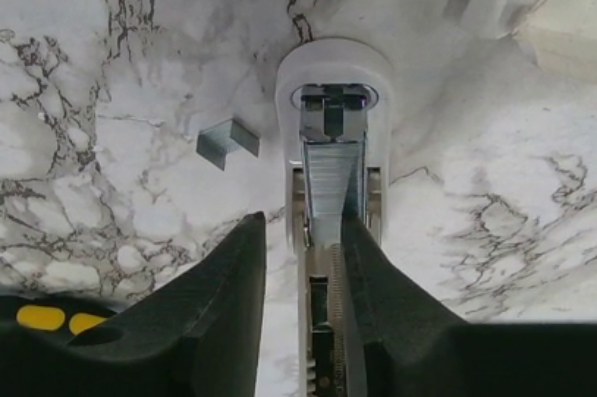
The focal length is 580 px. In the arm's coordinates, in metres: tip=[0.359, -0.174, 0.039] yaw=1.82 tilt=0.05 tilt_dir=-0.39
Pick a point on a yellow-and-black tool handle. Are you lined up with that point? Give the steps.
Yellow-and-black tool handle: pixel (65, 317)
Spot straight below the gripper: (303, 227)
Gap right in the picture: about -0.108 m
Gap up in the picture: about -0.109 m
Picture right, in the arm's axes = (cos(yaw), sin(yaw)) = (cos(1.82), sin(1.82)) = (-0.247, 0.969)
Picture up, in the arm's axes = (-sin(yaw), cos(yaw)) = (-0.969, -0.247)
Move = gap right * picture right + gap up * picture up = -0.108 * (-0.247, 0.969) + (-0.109) * (-0.969, -0.247) = (0.132, -0.078) m
New position = tip + move = (0.359, -0.174) + (0.132, -0.078) = (0.491, -0.252) m
Length of the move = sqrt(0.132^2 + (-0.078)^2) = 0.153 m
Lined up (within 0.02 m)? 0.153 >= 0.02, so no
